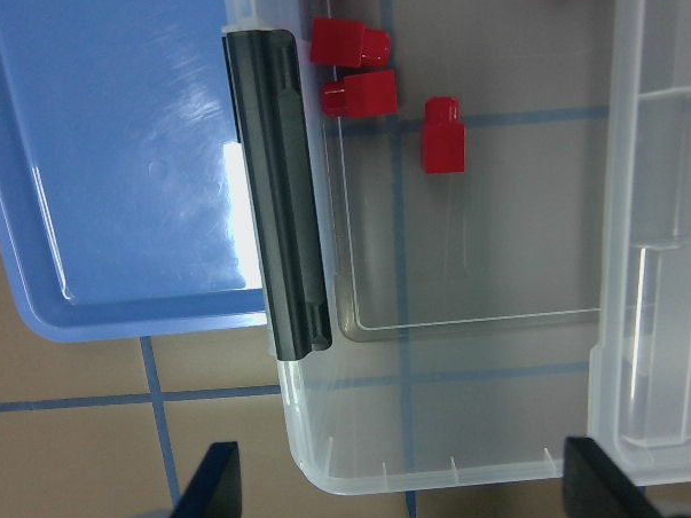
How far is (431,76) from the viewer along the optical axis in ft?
1.393

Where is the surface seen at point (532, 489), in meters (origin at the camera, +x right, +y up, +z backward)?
(0.192, -0.237, -0.540)

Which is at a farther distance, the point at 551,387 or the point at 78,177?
the point at 551,387

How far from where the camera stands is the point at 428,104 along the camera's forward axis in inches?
16.16

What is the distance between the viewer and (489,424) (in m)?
0.518

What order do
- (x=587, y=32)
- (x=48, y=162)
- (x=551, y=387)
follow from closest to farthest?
(x=587, y=32) < (x=48, y=162) < (x=551, y=387)

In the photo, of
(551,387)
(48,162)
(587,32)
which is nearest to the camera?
(587,32)

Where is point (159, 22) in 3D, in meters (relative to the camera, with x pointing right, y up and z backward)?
(-0.143, 0.183, -0.413)

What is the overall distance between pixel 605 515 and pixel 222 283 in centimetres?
39.6

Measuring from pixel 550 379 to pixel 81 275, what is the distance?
0.441 meters

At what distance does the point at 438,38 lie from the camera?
0.417 metres

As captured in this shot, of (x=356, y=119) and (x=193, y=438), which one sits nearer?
(x=356, y=119)

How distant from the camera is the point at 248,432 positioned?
0.522 metres

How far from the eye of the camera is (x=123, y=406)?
514 mm

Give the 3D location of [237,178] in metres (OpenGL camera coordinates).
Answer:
(-0.090, 0.068, -0.448)

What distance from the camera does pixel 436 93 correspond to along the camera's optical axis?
16.87 inches

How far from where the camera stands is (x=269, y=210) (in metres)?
0.278

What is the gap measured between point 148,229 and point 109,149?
7.2 cm

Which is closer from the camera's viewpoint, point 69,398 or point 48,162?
point 48,162

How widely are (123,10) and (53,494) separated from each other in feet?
1.536

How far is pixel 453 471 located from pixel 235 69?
0.266m

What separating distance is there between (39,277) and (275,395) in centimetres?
23.2

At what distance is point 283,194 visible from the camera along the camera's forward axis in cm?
27.8
